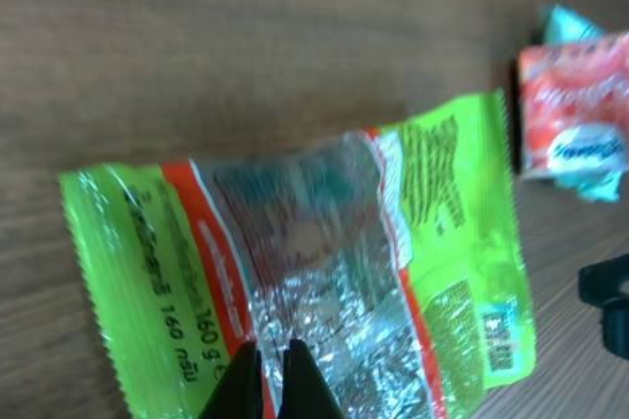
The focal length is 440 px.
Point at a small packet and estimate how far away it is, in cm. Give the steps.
Pixel: (577, 75)
Edge pixels: (575, 42), (583, 174)
Span in pixels = sqrt((583 - 575)**2 + (174 - 42)**2) = 132 px
True span ~ 6.9 cm
Distance = focal length * true span / span in pixels = 440 * 6.9 / 132 = 23.0 cm
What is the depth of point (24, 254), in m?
0.101
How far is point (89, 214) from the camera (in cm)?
10.5
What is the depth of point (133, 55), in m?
0.118
